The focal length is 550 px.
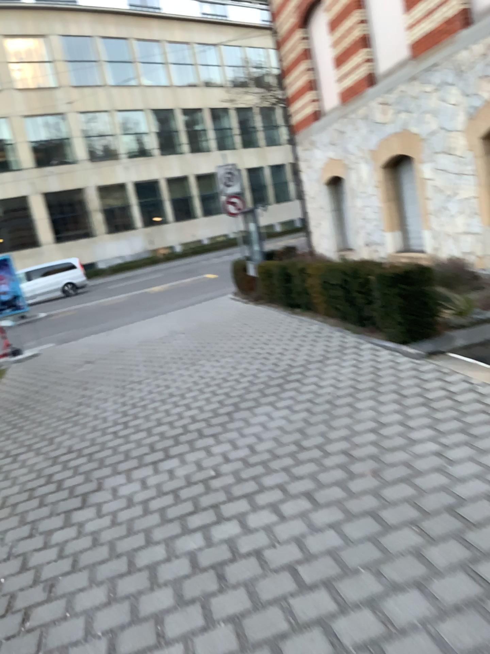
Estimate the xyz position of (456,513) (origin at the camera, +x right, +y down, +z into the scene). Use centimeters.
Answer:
(98, 89, 252)

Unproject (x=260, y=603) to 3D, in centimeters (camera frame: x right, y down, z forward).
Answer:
(7, 114, 221)

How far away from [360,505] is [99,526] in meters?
1.53

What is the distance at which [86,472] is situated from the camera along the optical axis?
4.11 m

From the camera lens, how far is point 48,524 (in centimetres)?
341

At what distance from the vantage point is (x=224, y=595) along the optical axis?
231cm

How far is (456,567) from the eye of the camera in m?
2.15

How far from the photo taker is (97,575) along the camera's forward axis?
2709 millimetres

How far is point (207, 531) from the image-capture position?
2.88 meters

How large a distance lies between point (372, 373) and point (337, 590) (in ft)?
9.54

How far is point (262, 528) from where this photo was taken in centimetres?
278

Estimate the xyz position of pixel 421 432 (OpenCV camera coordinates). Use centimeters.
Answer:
(114, 72, 351)

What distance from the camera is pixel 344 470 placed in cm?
323

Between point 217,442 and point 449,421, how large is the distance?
1.68m

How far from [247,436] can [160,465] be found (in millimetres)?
678

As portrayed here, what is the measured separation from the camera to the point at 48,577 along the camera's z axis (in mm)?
2791
